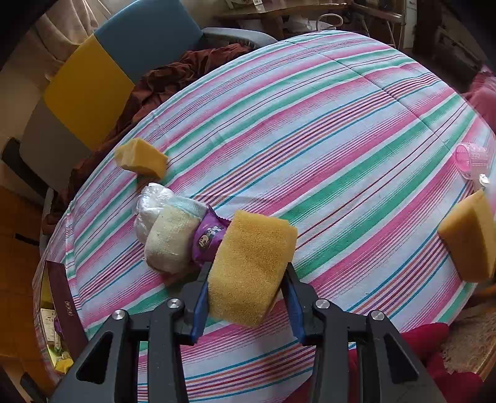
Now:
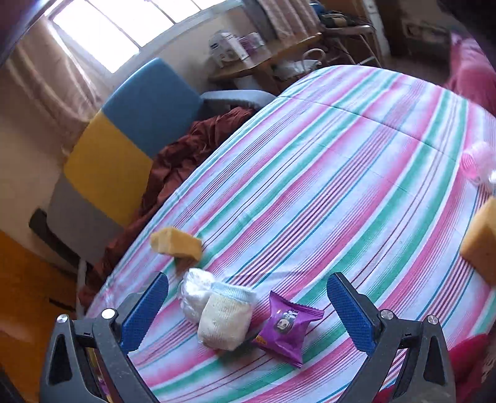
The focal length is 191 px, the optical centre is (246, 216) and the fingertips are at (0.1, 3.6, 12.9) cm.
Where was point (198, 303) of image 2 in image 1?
[152, 220]
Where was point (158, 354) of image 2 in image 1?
[108, 280]
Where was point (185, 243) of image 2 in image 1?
[150, 157]
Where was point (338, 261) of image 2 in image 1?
[309, 197]
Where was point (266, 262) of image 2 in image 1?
[231, 185]
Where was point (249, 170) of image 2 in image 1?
[233, 97]
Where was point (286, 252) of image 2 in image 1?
[254, 178]
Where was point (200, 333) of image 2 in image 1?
[146, 250]
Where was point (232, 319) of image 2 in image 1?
[176, 232]
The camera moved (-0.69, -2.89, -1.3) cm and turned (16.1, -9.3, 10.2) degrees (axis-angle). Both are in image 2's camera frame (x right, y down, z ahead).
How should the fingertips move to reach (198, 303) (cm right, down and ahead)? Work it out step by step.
Match in image 1: (152, 220)
Lens distortion: too large to triangulate
Depth ≈ 19.9 cm
Right of the camera ≈ -5.5 cm
Down from the camera ≈ 10.0 cm
From the fingertips = (right, down, depth) - fingertips = (-5.5, 10.0, 19.9) - (0.1, 3.6, 12.9) = (-5.6, 6.4, 7.0) cm
Would closing now pinch that exact spot? no
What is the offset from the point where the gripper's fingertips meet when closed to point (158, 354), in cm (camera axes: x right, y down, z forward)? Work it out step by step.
Match in image 1: (108, 280)
Lens distortion: too large to triangulate
Depth ≈ 21.5 cm
Right of the camera ≈ -13.6 cm
Down from the camera ≈ 21.3 cm
From the fingertips = (right, down, depth) - fingertips = (-13.6, 21.3, 21.5) - (0.1, 3.6, 12.9) = (-13.7, 17.7, 8.6) cm
Would closing now pinch that exact spot? no
